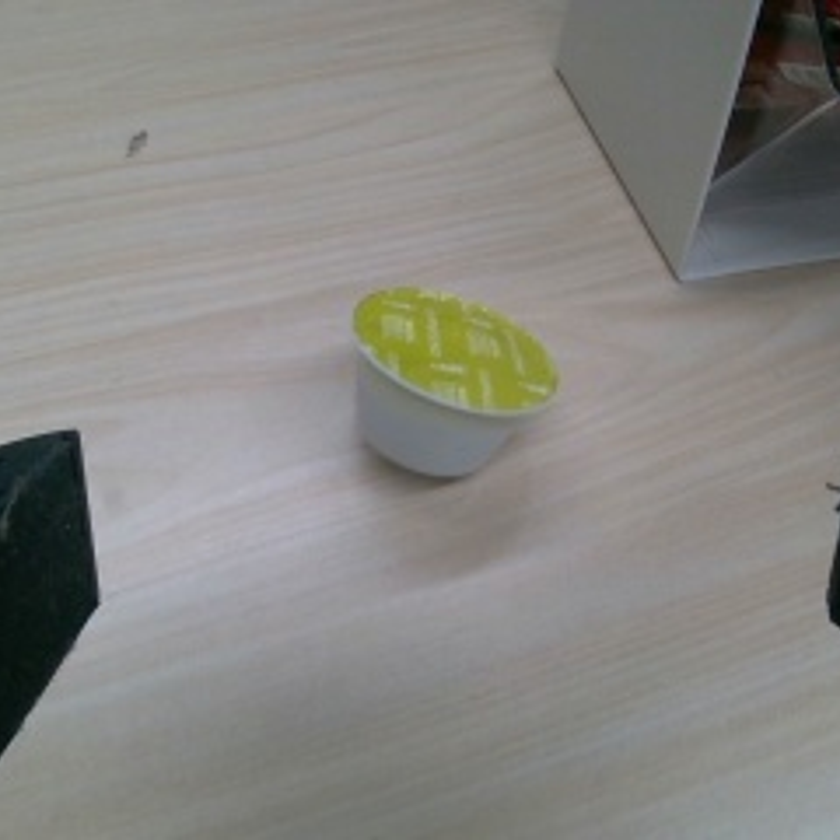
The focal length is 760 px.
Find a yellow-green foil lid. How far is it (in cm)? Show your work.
Location: (449, 348)
Endpoints: (353, 317), (556, 385)
Size in pixels = √((556 - 353)² + (385 - 317)²) = 214 px
Actual size ≈ 5.5 cm
Distance from the camera = focal length · actual size / size in pixels = 760 · 5.5 / 214 = 19.5 cm
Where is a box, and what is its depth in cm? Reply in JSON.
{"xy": [782, 169], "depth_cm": 28.0}
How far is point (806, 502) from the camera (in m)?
0.205
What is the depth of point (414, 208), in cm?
26.5
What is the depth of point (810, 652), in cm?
18.2
